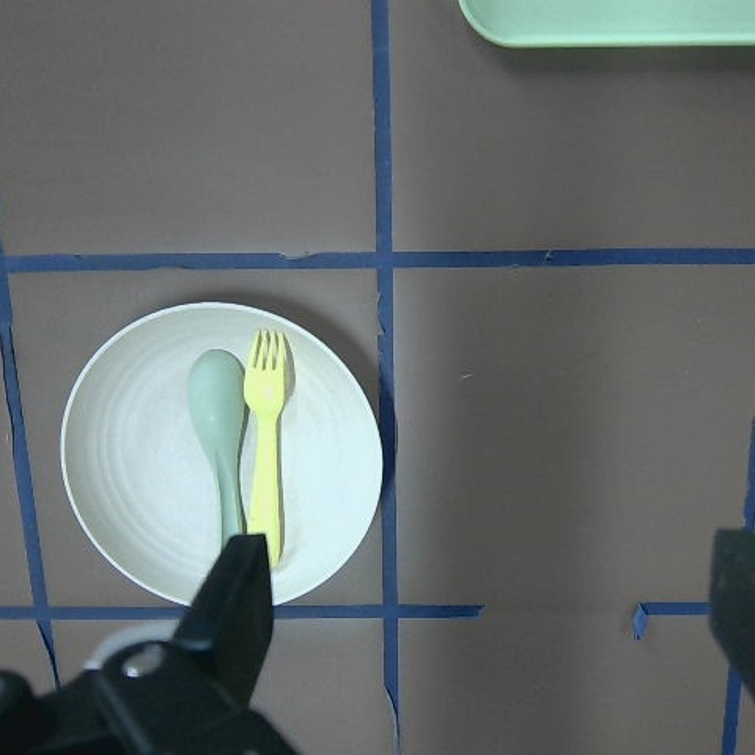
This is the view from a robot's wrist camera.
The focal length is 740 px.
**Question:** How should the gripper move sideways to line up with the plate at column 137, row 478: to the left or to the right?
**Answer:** Left

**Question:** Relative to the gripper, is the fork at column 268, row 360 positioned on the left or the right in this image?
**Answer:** Left

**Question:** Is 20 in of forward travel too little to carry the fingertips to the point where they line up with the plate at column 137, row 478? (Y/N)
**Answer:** N

